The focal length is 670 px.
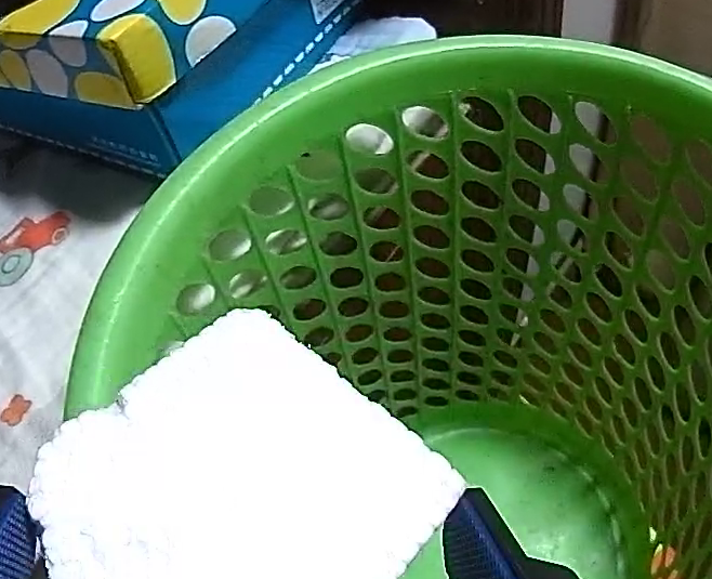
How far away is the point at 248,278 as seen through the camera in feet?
0.80

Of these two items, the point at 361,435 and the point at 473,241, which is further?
the point at 473,241

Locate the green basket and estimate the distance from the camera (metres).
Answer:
(559,80), 0.241 metres

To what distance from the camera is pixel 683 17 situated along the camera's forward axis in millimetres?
532

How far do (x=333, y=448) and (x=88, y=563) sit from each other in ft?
0.15

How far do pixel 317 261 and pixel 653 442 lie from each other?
21.2cm

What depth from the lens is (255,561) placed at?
9.9cm

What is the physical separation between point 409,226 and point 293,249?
58 mm

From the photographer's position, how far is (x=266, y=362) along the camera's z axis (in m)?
0.12

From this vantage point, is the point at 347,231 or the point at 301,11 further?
the point at 301,11

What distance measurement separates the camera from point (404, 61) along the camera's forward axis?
0.774ft

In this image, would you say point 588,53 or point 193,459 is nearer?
point 193,459

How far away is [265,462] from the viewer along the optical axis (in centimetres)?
10.9

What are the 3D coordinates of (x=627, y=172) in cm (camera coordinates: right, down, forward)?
(11.4, -4.8, 25.9)

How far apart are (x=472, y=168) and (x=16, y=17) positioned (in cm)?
20.2

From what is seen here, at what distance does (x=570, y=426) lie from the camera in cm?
38.5

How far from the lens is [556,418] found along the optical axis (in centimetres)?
38.7

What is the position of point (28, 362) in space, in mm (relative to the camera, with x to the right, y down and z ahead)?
(-124, 27, 232)
